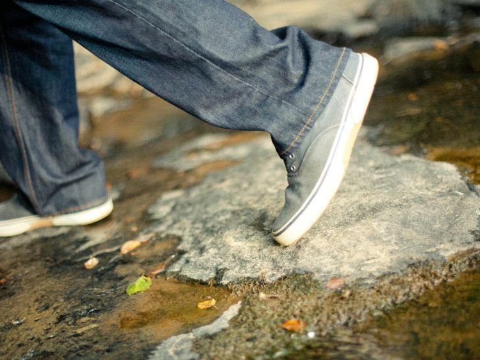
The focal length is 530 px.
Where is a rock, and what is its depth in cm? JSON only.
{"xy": [343, 235], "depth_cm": 72.7}
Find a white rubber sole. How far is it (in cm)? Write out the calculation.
Position in the image: (334, 159)
Edge pixels: (288, 245), (378, 63)
Apparent size = sqrt((378 - 288)**2 + (245 - 63)**2) = 203 px
Real size ~ 28.1 cm
Distance from the camera = focal length * real size / apparent size = 530 * 28.1 / 203 = 73.4 cm
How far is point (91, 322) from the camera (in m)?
0.708
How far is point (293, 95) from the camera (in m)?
0.683
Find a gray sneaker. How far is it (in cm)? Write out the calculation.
Position in the image: (324, 151)
Edge pixels: (282, 243), (368, 55)
Apparent size = sqrt((368 - 282)**2 + (243 - 55)**2) = 207 px
Real size ~ 28.3 cm
Distance from the camera = focal length * real size / apparent size = 530 * 28.3 / 207 = 72.5 cm
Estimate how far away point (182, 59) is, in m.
0.654
